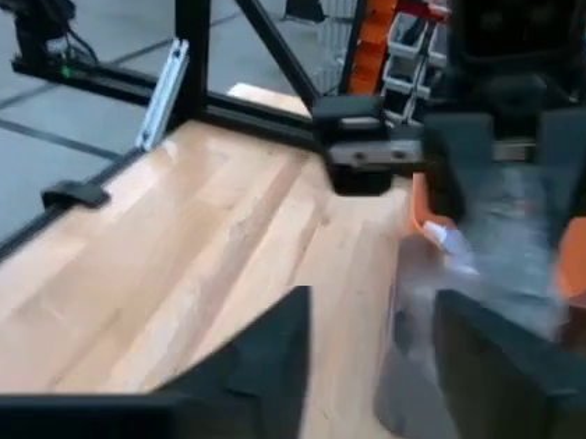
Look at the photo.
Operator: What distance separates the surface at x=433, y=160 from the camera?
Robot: 195 millimeters
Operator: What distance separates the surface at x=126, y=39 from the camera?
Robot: 3140 millimeters
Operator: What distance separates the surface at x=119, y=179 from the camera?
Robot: 512 millimeters
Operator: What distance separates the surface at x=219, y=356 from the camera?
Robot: 70 millimeters
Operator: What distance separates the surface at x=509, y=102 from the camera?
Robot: 187 millimeters
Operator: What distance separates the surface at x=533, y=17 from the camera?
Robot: 173 millimeters
